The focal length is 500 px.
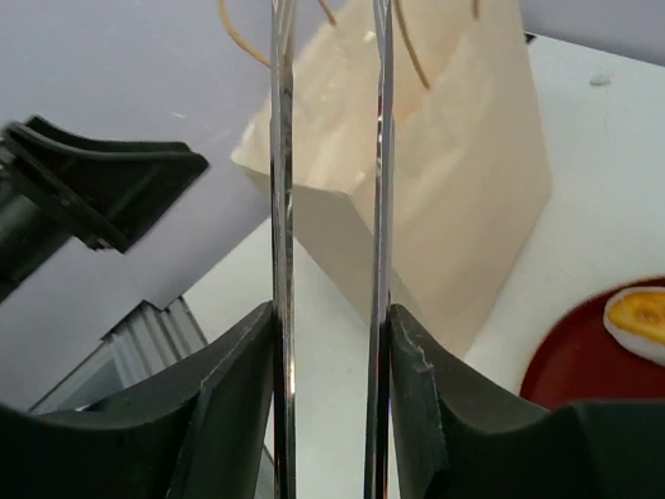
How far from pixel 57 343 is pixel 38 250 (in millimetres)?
515

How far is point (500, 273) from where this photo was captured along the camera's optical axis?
531mm

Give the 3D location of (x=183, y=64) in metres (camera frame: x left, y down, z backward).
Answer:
(0.200, -0.249, -0.681)

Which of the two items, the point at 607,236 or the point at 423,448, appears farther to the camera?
the point at 607,236

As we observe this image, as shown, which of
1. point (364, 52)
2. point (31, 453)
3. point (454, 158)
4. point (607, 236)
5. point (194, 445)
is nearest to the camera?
point (31, 453)

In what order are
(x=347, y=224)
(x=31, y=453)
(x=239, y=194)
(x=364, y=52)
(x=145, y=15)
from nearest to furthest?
(x=31, y=453), (x=347, y=224), (x=364, y=52), (x=145, y=15), (x=239, y=194)

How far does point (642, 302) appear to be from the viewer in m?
0.440

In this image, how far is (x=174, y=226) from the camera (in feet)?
2.601

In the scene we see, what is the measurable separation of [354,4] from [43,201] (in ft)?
0.998

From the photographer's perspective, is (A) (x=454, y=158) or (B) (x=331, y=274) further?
(B) (x=331, y=274)

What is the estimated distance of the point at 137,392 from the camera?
0.083m

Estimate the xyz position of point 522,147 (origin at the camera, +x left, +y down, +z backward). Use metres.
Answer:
(-0.181, -0.097, -0.468)

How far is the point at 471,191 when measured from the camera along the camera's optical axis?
41.0 centimetres

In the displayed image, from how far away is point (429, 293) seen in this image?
1.389 ft

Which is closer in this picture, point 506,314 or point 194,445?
point 194,445

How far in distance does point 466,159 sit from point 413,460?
13.06 inches

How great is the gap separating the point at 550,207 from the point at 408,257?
0.983 ft

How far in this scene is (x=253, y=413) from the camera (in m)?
0.110

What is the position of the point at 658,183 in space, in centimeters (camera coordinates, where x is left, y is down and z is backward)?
(-36.7, -7.5, -54.2)

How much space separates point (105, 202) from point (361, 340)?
361 millimetres

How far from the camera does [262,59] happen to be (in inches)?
28.65

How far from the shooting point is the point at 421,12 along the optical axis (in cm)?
46.4

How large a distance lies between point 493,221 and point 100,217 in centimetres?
33.3
